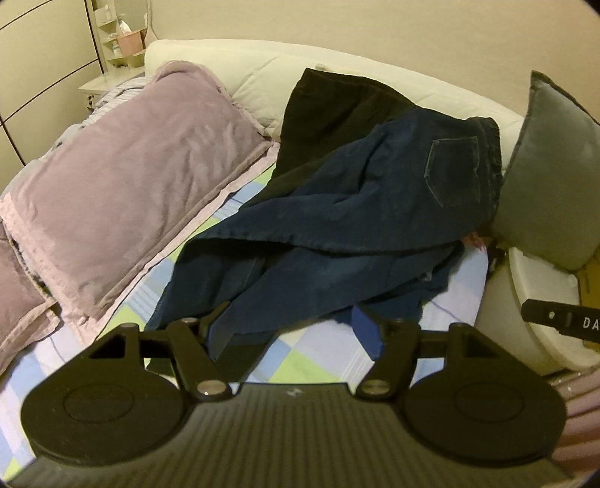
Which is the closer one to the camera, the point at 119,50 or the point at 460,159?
the point at 460,159

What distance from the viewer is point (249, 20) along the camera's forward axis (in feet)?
2.466

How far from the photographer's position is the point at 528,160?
1.389ft

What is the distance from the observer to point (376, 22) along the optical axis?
0.580 meters

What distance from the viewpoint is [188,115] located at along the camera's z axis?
680mm

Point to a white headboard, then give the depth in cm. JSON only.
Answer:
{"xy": [244, 68], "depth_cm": 72.5}

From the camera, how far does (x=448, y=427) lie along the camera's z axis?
4.4 centimetres

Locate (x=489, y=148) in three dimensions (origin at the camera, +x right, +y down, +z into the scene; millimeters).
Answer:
(384, -194, 442)

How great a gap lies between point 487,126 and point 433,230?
0.264 m

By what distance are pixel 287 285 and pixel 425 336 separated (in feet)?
1.302

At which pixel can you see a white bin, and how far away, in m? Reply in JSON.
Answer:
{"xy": [509, 319], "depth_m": 0.564}

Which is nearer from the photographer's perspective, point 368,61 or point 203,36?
point 368,61

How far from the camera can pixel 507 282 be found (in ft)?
1.928

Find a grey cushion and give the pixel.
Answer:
(555, 165)

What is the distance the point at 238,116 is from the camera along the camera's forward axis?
74.6 cm

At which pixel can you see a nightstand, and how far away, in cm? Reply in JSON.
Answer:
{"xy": [109, 79], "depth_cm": 113.4}

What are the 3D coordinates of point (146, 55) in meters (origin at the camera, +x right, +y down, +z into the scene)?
(-0.699, -0.882, 0.943)

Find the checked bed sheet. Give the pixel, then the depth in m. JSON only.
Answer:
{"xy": [300, 360], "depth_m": 0.459}

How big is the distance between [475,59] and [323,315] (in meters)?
0.745

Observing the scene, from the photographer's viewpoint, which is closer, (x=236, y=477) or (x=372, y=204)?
(x=236, y=477)

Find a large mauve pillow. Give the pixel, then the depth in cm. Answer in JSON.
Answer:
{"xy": [124, 195], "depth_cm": 57.5}

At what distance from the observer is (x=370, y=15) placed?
57.3cm

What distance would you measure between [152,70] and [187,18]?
0.276 m
